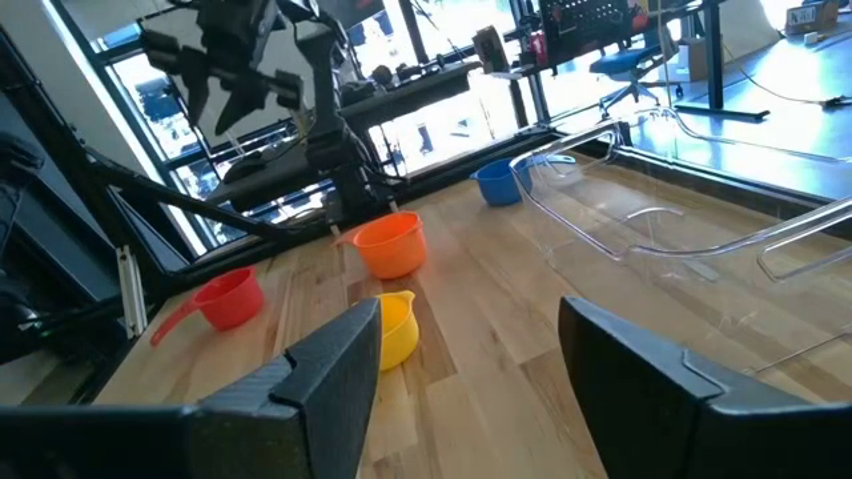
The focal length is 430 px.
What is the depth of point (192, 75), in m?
0.50
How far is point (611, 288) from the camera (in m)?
0.38
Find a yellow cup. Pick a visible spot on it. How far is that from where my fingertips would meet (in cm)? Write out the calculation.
Where the fingertips would meet: at (476, 315), depth ≈ 10.9 cm
Yellow cup: at (401, 330), depth ≈ 36.7 cm
Ahead = object depth - fingertip depth = 36.7 - 10.9 = 25.8 cm
Right of the fingertips ≈ -3.8 cm
Down from the fingertips ≈ 5.7 cm
Straight-line distance = √(ahead² + right² + down²) = √(25.8² + (-3.8)² + 5.7²) = 26.7 cm
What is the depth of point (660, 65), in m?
3.37
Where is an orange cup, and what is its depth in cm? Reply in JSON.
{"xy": [397, 226], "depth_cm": 54.9}
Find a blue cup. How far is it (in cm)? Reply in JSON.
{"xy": [498, 186], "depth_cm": 59.7}
